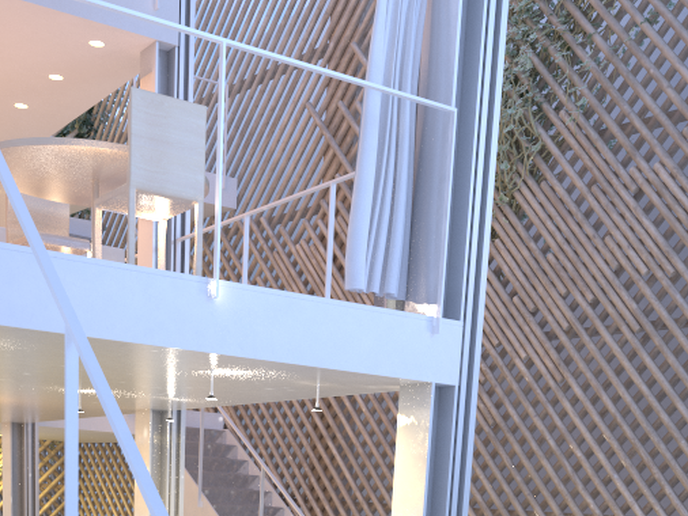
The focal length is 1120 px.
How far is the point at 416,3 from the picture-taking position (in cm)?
341

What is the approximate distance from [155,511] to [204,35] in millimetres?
1730

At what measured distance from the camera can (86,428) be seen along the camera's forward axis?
21.7 feet

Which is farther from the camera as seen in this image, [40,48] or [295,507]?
[295,507]

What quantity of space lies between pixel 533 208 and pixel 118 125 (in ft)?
14.6

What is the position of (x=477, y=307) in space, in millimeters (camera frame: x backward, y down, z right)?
(-3264, 127, 362)

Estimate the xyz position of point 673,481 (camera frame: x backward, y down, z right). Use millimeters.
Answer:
(-4628, 838, 1343)

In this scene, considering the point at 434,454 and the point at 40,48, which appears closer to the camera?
the point at 434,454

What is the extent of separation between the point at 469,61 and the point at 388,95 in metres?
0.23

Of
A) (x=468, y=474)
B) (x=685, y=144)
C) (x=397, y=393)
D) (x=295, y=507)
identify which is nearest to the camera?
(x=468, y=474)

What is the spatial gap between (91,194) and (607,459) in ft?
7.97

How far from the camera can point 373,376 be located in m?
3.10

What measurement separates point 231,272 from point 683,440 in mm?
3397

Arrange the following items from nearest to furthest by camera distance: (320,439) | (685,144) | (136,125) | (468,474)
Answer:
(136,125)
(468,474)
(685,144)
(320,439)

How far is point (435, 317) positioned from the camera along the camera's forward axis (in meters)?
3.18

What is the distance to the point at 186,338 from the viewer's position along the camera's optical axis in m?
2.77

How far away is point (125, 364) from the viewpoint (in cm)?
315

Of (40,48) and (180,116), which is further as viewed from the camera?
(40,48)

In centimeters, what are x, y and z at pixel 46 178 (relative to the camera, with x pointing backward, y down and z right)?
(-342, -19, -81)

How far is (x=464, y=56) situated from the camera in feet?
11.2

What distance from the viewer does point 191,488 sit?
6.28 m

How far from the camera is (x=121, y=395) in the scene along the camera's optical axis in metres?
4.15

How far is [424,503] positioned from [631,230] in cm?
227
